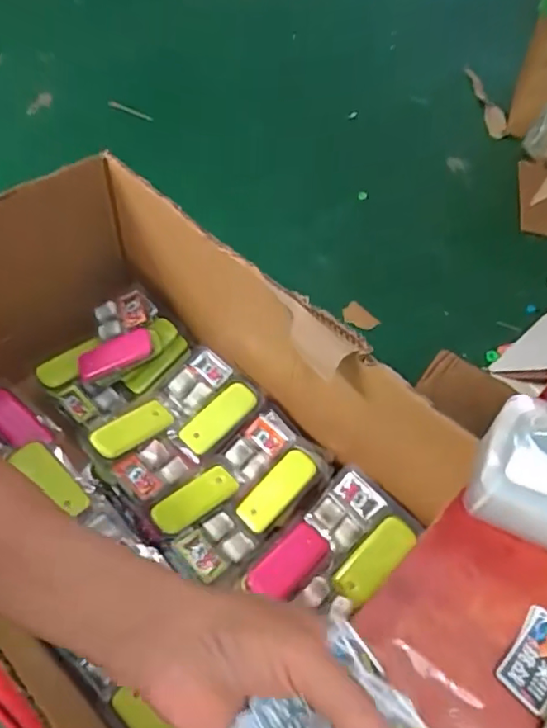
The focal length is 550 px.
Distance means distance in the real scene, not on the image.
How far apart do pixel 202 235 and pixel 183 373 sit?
197mm

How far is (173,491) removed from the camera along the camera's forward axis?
0.638m

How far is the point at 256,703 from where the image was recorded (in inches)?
9.24

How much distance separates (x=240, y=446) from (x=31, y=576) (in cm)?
43.1

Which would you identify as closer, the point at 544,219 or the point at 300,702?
the point at 300,702

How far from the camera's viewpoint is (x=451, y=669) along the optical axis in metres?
0.324

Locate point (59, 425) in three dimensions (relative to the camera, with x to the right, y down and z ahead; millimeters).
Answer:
(-283, 82, 732)

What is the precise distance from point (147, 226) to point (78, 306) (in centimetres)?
17.3

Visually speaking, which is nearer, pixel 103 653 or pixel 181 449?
pixel 103 653

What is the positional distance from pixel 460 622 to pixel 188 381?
473mm

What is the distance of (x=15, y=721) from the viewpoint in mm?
720

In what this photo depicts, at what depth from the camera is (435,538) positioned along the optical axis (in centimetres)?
36.5

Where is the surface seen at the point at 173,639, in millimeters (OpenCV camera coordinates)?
(-41, 114, 226)

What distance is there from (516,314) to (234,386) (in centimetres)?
98.2

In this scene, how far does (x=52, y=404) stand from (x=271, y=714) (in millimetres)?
595

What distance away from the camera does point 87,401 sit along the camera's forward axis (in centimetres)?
75.9

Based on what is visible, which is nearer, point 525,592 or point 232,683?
point 232,683

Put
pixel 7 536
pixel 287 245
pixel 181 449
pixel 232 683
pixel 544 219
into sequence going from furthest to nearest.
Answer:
pixel 544 219
pixel 287 245
pixel 181 449
pixel 7 536
pixel 232 683

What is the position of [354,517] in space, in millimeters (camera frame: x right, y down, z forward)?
(94, 179, 637)

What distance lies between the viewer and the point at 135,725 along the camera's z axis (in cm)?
50.9

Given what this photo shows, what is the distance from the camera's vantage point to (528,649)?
33.1 cm

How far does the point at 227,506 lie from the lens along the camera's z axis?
0.647 metres

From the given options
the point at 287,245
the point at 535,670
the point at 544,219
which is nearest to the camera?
the point at 535,670
